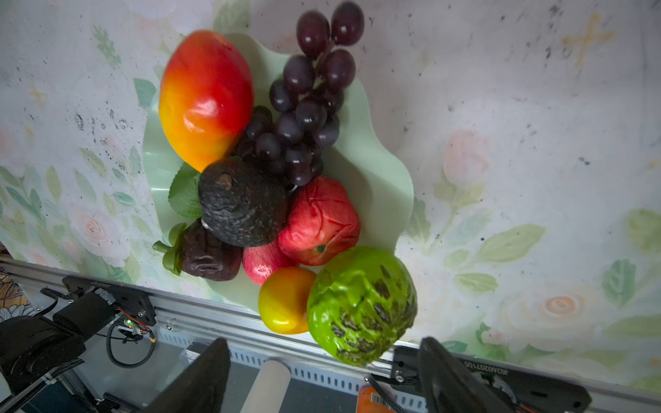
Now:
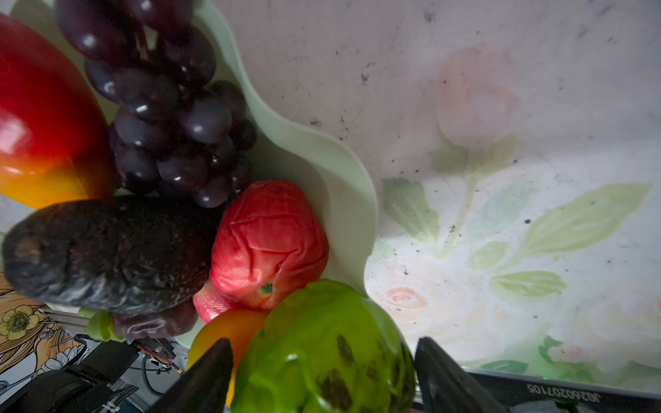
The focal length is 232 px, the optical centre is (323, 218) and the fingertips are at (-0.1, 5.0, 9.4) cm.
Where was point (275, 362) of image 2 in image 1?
[346, 276]
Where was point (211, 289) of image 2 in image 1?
[271, 246]
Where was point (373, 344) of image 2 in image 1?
[399, 272]
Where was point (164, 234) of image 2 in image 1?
[279, 193]
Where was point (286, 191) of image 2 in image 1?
[339, 187]
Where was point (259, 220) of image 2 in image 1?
[329, 200]
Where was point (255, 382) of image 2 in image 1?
[334, 288]
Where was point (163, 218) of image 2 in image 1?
[277, 183]
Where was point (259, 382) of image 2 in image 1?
[337, 287]
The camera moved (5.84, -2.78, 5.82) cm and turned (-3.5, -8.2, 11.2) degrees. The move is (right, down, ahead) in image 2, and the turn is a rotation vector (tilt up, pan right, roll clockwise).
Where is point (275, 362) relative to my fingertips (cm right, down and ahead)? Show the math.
Same point in image 1: (346, 276)
Lens distortion: small
Corrected for the turn = (346, 276) rotated by (3.5, 8.2, -11.2) degrees = (389, 254)
Disparity in x = 389 - 275 = 114 px
Pixels from centre = 389 - 323 = 66 px
Depth = (focal length * move right - pixels from centre * move ahead) / disparity = (232 * 5.84 - 66 * 5.82) / 114 = (1354.88 - 384.12) / 114 = 970.76 / 114 = 8.5 cm
Right of the camera ~ -1.8 cm
Down from the camera ~ 4.9 cm
Offset = (right, down, depth) - fingertips = (-1.8, 4.9, 8.5) - (-0.1, 5.0, 9.4) = (-1.7, -0.1, -0.9) cm
Between the fingers? yes
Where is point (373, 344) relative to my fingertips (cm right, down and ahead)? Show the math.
Same point in image 1: (399, 272)
Lens distortion: small
Corrected for the turn = (399, 272) rotated by (3.5, 8.2, -11.2) degrees = (445, 240)
Disparity in y = 240 - 344 = -104 px
Pixels from centre = 240 - 218 = 22 px
Depth = (focal length * move down - pixels from centre * move ahead) / disparity = (232 * (-2.78) - 22 * 5.82) / (-104) = (-644.96 - 128.04) / (-104) = -773 / (-104) = 7.4 cm
Right of the camera ~ 1.6 cm
Down from the camera ~ 3.8 cm
Offset = (right, down, depth) - fingertips = (1.6, 3.8, 7.4) - (-0.1, 5.0, 9.4) = (1.7, -1.2, -2.0) cm
Between the fingers? no
